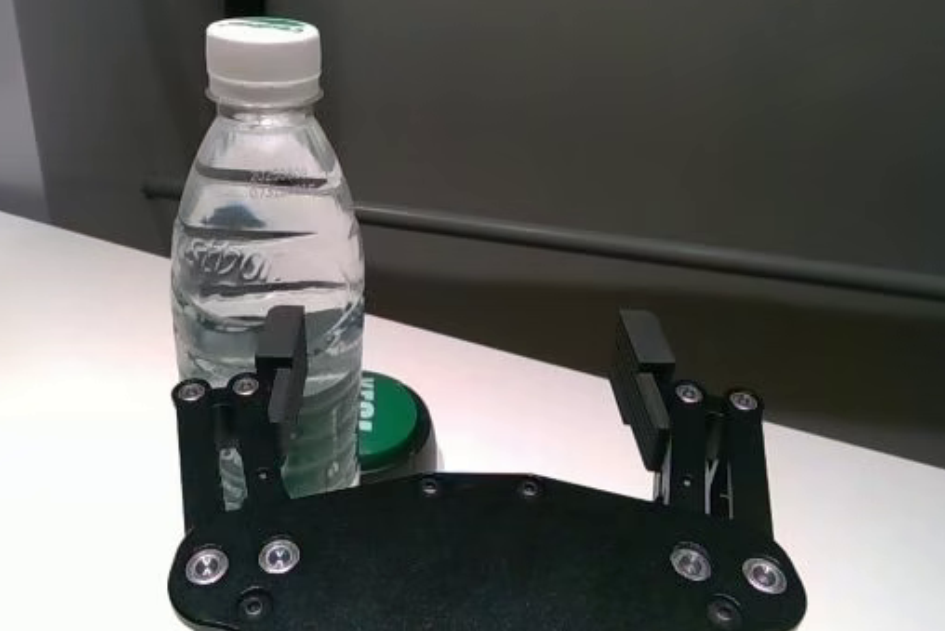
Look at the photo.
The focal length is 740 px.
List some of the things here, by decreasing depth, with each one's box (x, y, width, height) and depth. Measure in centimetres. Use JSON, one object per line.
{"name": "green lidded container", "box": [359, 370, 78, 114], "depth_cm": 33.0}
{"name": "clear plastic water bottle", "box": [171, 19, 194, 478], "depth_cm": 19.6}

